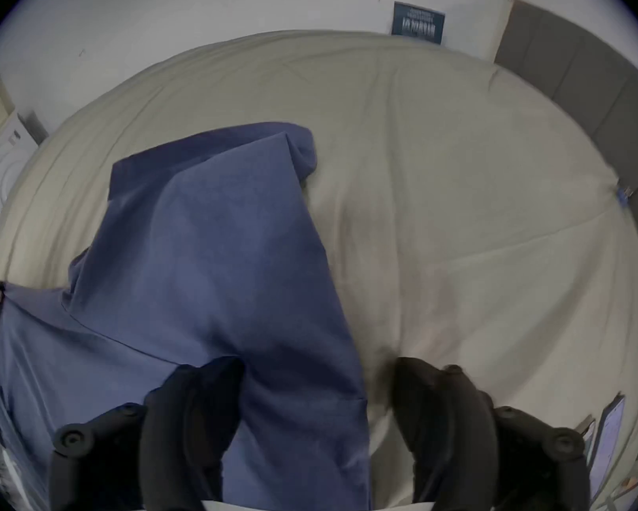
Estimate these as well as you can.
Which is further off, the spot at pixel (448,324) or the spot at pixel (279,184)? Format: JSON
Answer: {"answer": "spot at pixel (279,184)"}
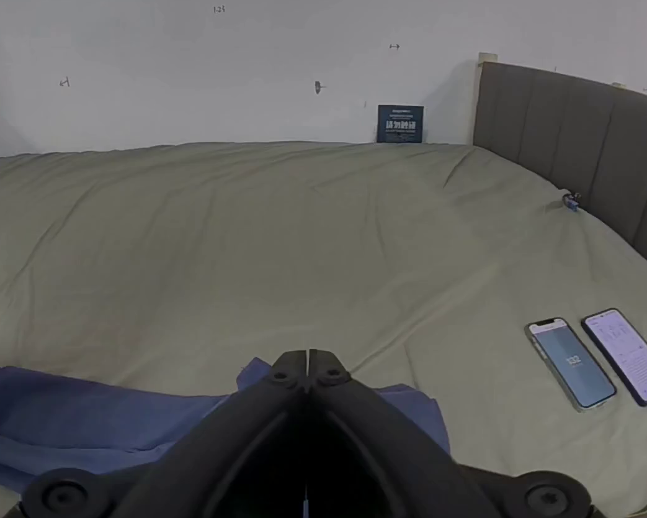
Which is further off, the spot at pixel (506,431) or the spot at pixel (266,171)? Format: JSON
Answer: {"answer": "spot at pixel (266,171)"}
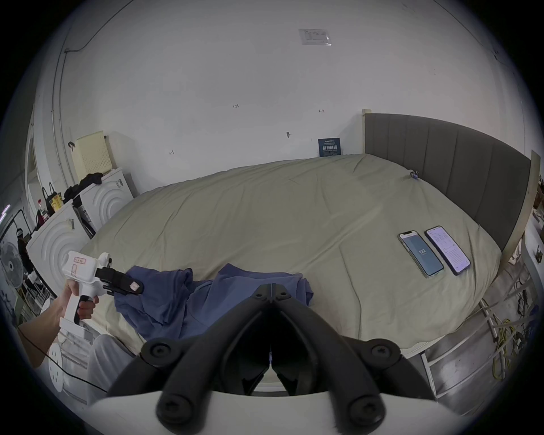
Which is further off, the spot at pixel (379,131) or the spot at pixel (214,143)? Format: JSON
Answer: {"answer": "spot at pixel (214,143)"}
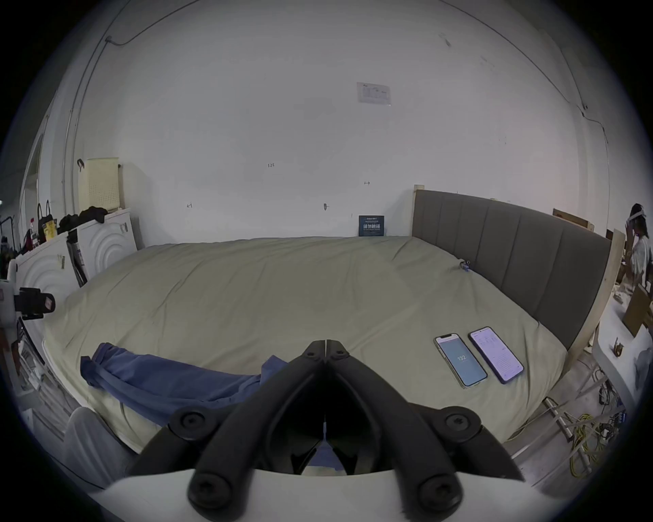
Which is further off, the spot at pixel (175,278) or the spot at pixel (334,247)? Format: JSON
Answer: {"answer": "spot at pixel (334,247)"}
